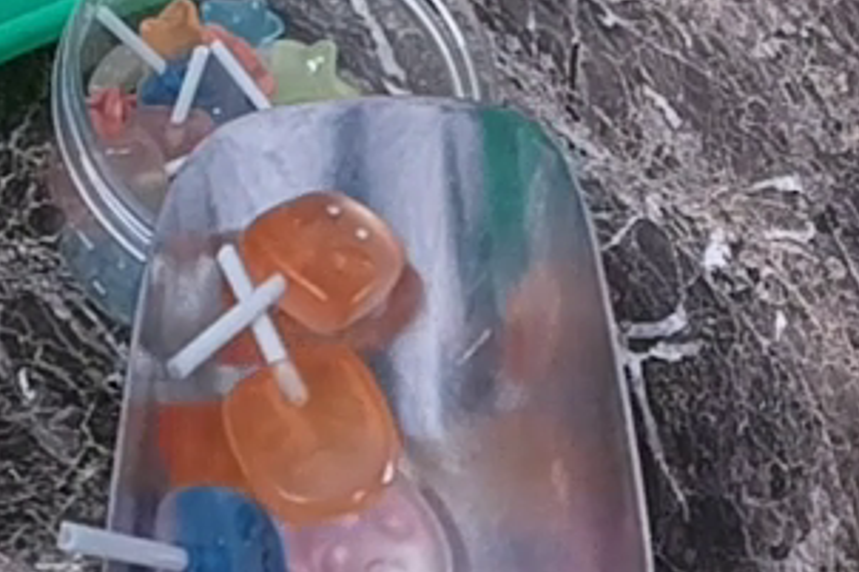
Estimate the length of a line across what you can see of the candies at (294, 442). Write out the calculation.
Physical size ≈ 1.7 cm
Opposite edges: (242, 469), (382, 399)
Size in pixels = √((382 − 242)² + (469 − 399)²) = 157 px
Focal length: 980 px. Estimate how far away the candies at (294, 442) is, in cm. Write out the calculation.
Distance from the camera = focal length × physical size / size in pixels = 980 × 1.7 / 157 = 10.6 cm
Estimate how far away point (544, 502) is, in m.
0.101
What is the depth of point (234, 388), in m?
0.108
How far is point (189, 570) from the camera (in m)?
0.097
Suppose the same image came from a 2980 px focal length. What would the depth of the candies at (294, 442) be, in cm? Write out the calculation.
Distance from the camera = focal length × physical size / size in pixels = 2980 × 1.7 / 157 = 32.3 cm
